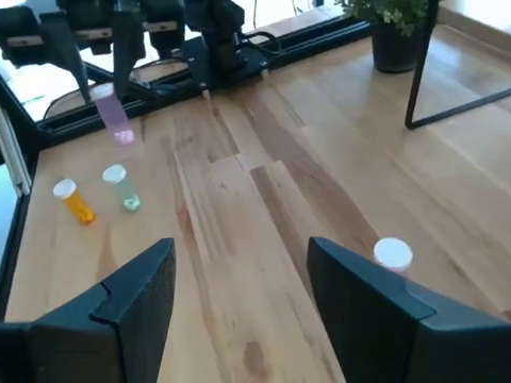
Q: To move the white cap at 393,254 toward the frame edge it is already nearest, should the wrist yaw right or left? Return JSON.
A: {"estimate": "left"}
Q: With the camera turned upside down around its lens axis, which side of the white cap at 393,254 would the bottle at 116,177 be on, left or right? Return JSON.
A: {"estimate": "right"}
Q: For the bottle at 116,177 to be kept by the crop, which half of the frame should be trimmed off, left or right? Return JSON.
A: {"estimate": "right"}
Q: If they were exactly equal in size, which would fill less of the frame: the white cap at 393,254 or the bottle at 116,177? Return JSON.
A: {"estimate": "the bottle"}
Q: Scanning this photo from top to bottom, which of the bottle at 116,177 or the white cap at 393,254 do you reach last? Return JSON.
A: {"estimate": "the white cap"}
